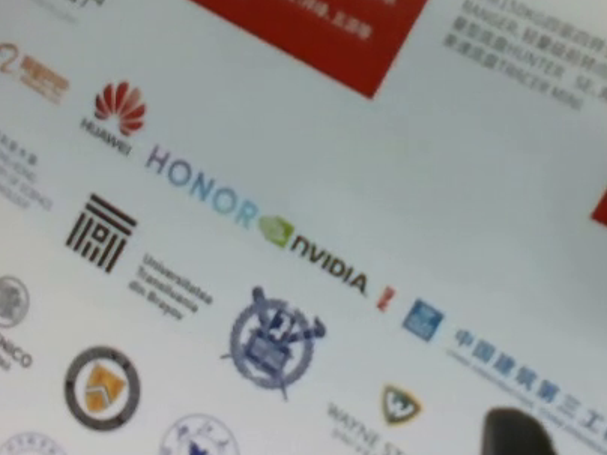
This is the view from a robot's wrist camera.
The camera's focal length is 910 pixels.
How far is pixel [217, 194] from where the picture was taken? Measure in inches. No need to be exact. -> 8in from the camera.
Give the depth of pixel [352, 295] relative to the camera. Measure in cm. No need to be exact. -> About 19cm from the camera.
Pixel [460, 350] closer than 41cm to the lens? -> yes
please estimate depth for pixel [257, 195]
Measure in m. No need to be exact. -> 0.20m from the camera.
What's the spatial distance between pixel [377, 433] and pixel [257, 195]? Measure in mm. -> 57mm
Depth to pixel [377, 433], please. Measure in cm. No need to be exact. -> Around 18cm.
